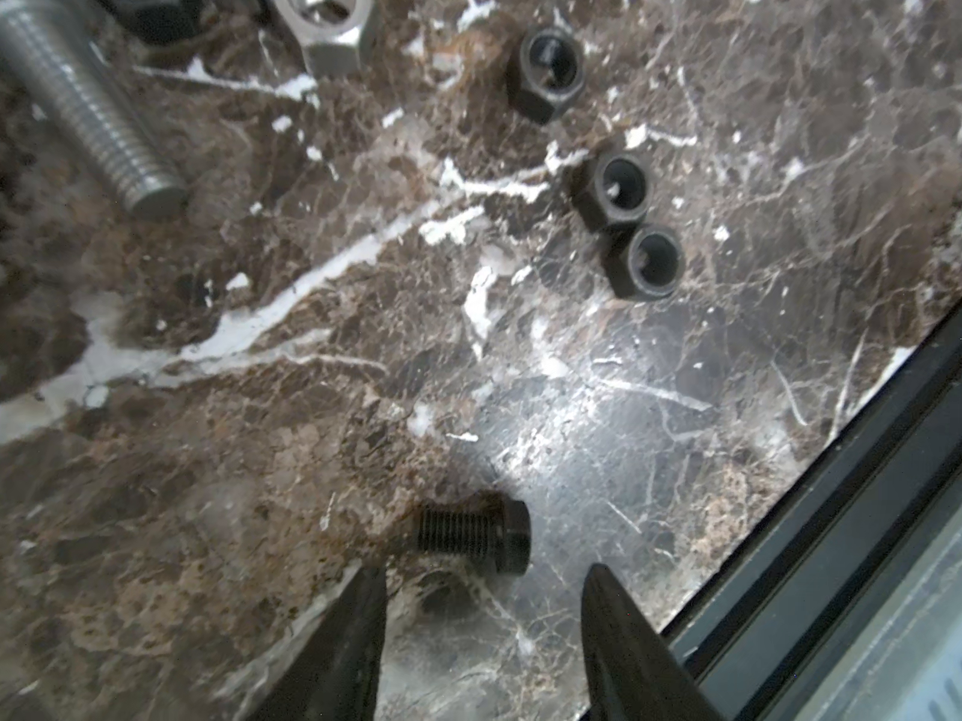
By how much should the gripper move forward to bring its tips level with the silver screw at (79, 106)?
4cm
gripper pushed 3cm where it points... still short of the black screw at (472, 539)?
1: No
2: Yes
1
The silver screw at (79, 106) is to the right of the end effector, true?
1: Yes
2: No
2
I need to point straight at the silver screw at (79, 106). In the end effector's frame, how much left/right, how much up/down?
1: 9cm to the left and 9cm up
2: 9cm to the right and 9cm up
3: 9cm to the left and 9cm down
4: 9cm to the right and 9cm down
1
